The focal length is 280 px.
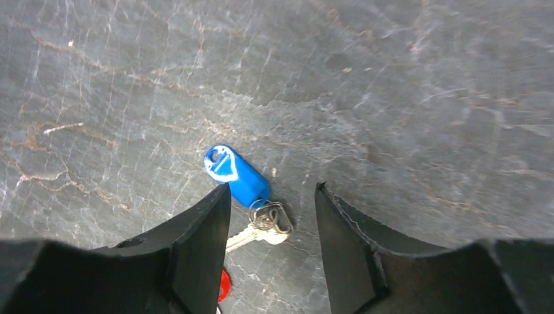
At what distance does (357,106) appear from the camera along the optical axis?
6.51 inches

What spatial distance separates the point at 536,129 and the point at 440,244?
0.08 meters

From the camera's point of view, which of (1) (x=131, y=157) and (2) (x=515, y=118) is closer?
(2) (x=515, y=118)

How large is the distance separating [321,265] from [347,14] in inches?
5.91

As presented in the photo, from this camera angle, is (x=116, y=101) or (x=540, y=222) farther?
(x=116, y=101)

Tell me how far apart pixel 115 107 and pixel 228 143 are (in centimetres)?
8.4

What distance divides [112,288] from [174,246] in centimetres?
2.3

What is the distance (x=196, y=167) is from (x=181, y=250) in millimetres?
117

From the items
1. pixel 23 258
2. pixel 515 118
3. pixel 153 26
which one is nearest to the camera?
pixel 23 258

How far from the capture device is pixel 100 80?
0.19 m

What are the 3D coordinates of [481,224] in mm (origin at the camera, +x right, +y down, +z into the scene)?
(115, 37, 157)

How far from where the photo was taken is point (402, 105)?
0.16m

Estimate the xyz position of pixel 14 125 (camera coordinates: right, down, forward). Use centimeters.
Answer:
(-19.2, -2.4, 20.6)

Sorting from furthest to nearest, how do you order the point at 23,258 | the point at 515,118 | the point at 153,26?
the point at 153,26
the point at 515,118
the point at 23,258

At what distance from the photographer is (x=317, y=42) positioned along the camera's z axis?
16.8 cm

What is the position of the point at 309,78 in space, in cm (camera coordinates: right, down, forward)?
(2.1, -4.8, 16.9)

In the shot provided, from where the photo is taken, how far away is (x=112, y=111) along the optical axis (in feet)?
0.63

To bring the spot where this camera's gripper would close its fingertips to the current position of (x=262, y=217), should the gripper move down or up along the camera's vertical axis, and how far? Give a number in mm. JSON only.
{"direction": "down", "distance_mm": 20}

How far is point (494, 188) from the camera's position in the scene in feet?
0.51

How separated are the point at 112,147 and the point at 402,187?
19.0 cm

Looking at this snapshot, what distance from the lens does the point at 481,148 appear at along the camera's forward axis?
6.11 inches

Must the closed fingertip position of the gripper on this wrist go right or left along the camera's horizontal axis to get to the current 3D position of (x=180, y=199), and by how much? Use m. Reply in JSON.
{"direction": "left", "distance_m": 0.061}

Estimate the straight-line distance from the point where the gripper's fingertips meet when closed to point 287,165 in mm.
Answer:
29

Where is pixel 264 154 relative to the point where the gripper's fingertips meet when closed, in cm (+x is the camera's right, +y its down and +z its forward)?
(-0.5, -1.9, 2.6)

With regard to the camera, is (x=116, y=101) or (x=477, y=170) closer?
(x=477, y=170)

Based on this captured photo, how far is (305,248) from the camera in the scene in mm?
174

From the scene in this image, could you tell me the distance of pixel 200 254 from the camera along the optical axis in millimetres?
90
